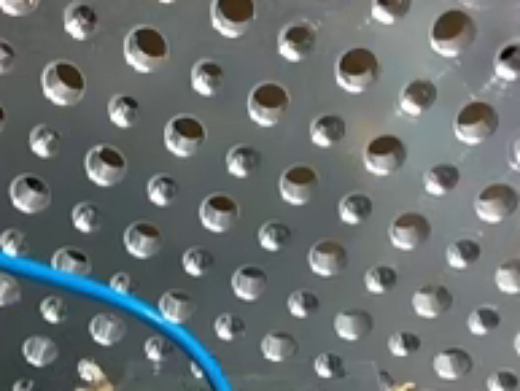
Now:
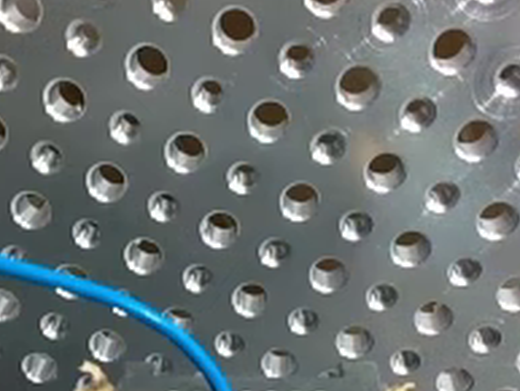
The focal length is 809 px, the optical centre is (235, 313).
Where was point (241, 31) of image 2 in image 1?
[240, 12]
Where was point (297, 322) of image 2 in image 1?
[297, 304]
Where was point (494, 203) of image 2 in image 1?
[493, 185]
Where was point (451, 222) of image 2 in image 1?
[450, 204]
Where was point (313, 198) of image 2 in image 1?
[313, 180]
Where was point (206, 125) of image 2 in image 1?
[205, 108]
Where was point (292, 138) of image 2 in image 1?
[291, 121]
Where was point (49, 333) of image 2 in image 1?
[50, 316]
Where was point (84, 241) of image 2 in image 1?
[84, 224]
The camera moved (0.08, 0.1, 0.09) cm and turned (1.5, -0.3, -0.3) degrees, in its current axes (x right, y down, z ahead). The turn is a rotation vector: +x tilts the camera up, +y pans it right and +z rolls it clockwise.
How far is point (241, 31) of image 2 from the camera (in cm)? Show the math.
In image 1: (240, 12)
Lens distortion: small
Corrected for the turn = (240, 12) rotated by (-1.5, 0.3, 0.3) degrees = (246, 36)
Parallax in x = 246 − 241 = 5 px, too small to triangulate
Depth by eye ≈ 17.1 cm
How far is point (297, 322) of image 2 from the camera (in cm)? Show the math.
In image 1: (297, 304)
Lens distortion: small
Corrected for the turn = (297, 304) rotated by (-1.5, 0.3, 0.3) degrees = (301, 326)
Parallax in x = 301 − 297 = 4 px, too small to triangulate
Depth by eye ≈ 20.4 cm
